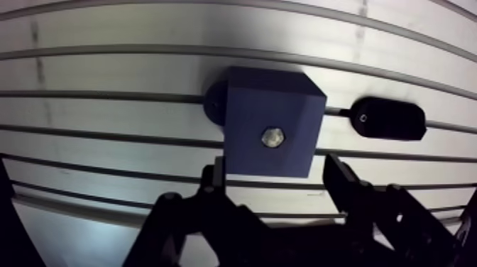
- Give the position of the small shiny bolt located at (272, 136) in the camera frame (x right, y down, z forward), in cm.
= (3.4, 0.0, 20.7)
